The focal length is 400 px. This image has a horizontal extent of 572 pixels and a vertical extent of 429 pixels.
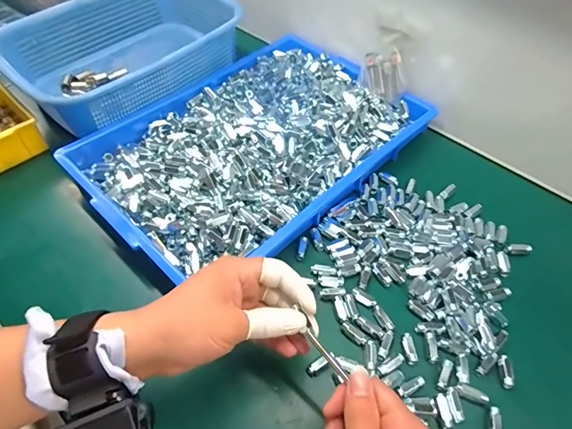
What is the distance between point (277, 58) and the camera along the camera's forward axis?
628 mm

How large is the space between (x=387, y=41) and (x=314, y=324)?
41.6cm

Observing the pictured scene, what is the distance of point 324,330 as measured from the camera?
396 millimetres

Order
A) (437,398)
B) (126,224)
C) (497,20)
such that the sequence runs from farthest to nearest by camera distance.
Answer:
(497,20) > (126,224) > (437,398)

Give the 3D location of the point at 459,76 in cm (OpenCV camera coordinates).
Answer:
(23.5, -18.7, 53.4)

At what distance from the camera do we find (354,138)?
1.674ft

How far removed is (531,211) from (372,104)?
0.253 meters

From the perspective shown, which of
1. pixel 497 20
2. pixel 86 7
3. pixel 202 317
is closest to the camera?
pixel 202 317

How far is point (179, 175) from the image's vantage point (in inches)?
18.00

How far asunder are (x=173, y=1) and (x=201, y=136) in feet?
1.199

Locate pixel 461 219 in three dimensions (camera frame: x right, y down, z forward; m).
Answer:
(0.213, 0.006, 0.479)

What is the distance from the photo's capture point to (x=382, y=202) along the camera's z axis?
491mm

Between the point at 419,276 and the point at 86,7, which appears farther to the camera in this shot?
the point at 86,7

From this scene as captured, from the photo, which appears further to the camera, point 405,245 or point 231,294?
point 405,245

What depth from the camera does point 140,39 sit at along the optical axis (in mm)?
713

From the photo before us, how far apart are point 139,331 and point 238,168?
23.1cm

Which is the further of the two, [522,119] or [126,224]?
[522,119]

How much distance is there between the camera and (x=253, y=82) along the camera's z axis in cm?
58.7

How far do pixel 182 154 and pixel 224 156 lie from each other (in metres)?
0.050

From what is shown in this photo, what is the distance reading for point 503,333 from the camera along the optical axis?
15.34 inches

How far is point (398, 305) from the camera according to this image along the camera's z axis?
0.413 metres

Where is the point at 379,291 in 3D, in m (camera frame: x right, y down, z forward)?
(0.100, 0.082, 0.422)

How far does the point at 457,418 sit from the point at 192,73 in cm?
54.0
